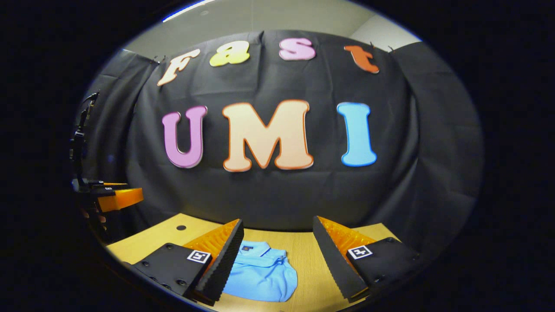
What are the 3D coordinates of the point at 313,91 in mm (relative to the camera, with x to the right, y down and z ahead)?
(155, -343, 532)

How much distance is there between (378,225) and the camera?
432mm

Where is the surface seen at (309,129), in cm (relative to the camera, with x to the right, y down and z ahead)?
(12.4, -13.4, 52.2)

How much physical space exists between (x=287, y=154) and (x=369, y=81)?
66.5 centimetres

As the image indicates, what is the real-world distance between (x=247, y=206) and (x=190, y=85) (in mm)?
708

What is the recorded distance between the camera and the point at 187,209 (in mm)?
566

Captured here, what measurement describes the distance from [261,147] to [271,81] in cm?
35.6

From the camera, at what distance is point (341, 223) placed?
51.0 centimetres

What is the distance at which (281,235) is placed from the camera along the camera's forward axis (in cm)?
49.2

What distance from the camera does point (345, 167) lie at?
510mm

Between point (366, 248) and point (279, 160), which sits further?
point (279, 160)

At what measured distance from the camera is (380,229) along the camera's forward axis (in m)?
0.40

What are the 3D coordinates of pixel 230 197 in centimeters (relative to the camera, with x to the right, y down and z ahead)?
(-20.3, 18.3, 54.0)

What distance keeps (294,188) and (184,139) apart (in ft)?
1.71

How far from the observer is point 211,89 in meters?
0.51

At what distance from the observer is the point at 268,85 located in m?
0.54

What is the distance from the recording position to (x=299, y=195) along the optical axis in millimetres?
520

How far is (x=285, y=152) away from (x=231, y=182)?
25.8cm

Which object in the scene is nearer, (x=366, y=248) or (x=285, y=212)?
(x=366, y=248)

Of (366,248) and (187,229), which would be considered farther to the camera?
(187,229)

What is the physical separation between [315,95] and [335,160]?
32.9 centimetres
